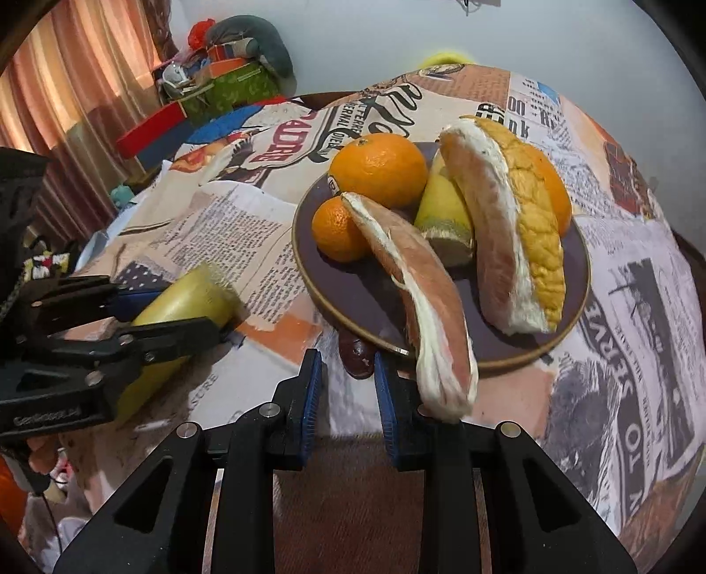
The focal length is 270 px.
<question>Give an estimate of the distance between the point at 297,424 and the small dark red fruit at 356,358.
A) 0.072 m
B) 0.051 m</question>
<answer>B</answer>
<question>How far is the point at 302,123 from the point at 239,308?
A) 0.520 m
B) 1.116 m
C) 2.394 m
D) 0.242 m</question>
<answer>D</answer>
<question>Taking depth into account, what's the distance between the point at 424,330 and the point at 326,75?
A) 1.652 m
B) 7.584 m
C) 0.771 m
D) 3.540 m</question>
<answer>A</answer>
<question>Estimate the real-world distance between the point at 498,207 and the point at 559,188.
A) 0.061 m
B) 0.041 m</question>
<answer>A</answer>
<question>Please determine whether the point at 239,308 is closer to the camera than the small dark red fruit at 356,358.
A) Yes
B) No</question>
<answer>B</answer>
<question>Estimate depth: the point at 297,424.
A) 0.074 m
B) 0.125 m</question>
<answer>A</answer>
